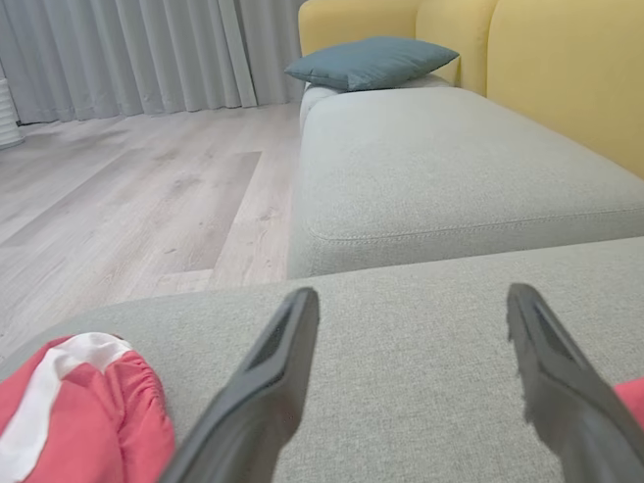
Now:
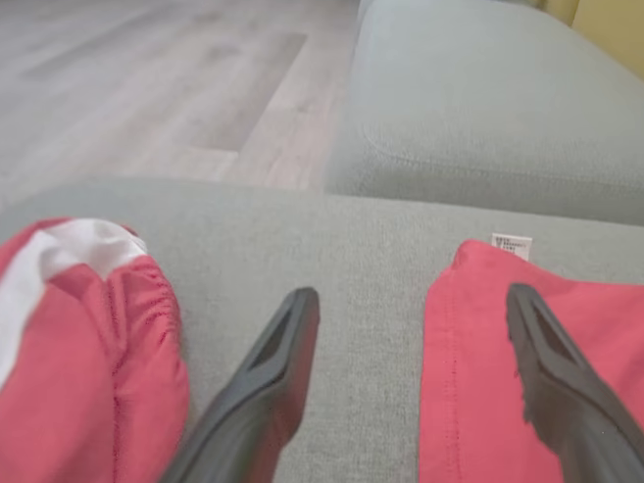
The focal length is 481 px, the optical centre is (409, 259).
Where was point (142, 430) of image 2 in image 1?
[143, 465]
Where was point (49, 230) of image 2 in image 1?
[57, 347]
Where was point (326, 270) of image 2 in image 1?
hidden
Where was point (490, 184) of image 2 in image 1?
[420, 244]
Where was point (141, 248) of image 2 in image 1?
[127, 346]
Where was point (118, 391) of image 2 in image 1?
[122, 443]
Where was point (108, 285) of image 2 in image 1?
[106, 375]
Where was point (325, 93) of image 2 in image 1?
[284, 199]
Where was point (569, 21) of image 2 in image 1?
[482, 91]
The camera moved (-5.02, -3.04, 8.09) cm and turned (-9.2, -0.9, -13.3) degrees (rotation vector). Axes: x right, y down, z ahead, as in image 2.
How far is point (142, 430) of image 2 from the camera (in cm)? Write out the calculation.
Same point in image 1: (143, 465)
Lens distortion: small
Corrected for the turn = (143, 465) rotated by (9.2, 0.9, 13.3) degrees = (134, 317)
Shift in y = 317 - 430 = -113 px
Pixels from centre = 317 - 259 = 58 px
Depth = (focal length * move down - pixels from centre * move ahead) / shift = (481 * (-3.04) - 58 * 8.09) / (-113) = (-1462.24 - 469.22) / (-113) = -1931.46 / (-113) = 17.1 cm
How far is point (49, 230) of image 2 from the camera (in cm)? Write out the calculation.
Same point in image 1: (57, 347)
Lens distortion: too large to triangulate
Depth: about 21.4 cm
